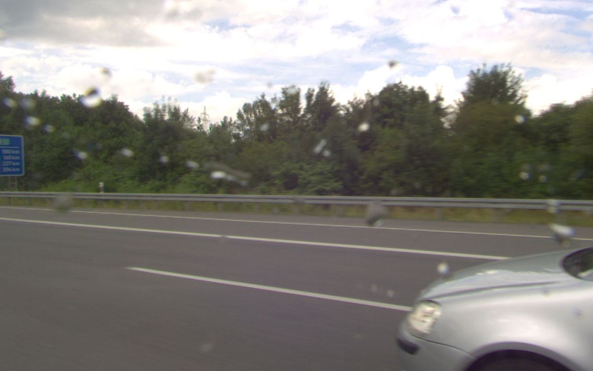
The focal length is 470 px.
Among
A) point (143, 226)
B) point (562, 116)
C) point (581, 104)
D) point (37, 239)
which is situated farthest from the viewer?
point (562, 116)

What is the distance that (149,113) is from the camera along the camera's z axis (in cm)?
4200

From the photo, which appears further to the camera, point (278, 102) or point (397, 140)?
point (278, 102)

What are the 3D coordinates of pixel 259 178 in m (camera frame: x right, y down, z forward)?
(-2.54, -0.50, 33.13)

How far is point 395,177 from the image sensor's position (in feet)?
93.3

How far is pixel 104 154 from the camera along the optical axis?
158ft

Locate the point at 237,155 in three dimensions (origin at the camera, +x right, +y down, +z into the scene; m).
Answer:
(-4.71, -2.35, 38.33)

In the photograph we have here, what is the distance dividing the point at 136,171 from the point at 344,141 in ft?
66.0

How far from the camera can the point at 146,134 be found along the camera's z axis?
41352mm

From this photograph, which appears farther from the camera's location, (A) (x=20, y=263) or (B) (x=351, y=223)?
(B) (x=351, y=223)

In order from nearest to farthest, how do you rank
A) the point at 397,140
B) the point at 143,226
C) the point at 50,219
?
1. the point at 143,226
2. the point at 50,219
3. the point at 397,140

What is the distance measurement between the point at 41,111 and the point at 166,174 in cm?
3198

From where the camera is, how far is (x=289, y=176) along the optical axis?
105ft

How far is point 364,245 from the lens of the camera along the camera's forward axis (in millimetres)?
10323

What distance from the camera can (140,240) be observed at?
38.8ft

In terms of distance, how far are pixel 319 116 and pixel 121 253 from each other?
1480 inches

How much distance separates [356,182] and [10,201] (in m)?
21.3

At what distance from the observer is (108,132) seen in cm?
5283

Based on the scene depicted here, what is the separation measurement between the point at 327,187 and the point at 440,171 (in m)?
6.87

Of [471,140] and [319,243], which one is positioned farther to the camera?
[471,140]

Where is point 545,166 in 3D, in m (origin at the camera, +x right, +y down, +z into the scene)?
(12.88, -0.91, 23.71)

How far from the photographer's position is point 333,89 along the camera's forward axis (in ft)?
155

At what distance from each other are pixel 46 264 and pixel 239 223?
772 cm
